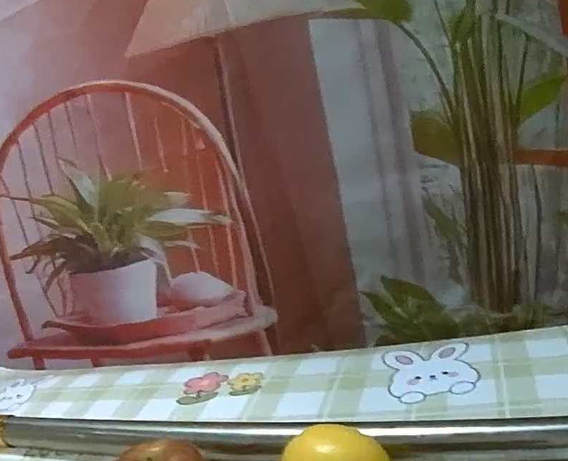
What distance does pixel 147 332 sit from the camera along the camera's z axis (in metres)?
0.743

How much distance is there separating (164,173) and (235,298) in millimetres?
188

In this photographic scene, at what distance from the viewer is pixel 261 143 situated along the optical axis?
64.0 cm

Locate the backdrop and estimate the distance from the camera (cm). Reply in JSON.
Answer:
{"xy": [240, 107], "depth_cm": 63.1}

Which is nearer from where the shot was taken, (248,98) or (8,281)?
(248,98)

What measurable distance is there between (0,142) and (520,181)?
69.6cm

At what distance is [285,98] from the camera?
0.618 m

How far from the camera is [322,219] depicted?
0.653m

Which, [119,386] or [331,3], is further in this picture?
[331,3]

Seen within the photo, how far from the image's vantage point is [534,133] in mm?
562

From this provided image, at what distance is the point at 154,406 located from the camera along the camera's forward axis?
453mm

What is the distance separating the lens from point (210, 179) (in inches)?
26.15

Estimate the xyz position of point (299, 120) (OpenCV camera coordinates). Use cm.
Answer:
(1.5, -13.0, 62.3)

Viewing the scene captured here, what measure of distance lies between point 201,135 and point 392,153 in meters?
0.228

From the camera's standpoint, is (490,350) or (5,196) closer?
(490,350)

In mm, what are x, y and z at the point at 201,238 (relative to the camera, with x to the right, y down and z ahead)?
(-106, 7, 691)

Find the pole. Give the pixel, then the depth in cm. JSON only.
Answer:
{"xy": [528, 433], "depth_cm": 26.4}

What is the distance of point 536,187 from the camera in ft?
1.886

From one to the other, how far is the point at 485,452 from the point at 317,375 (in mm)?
194
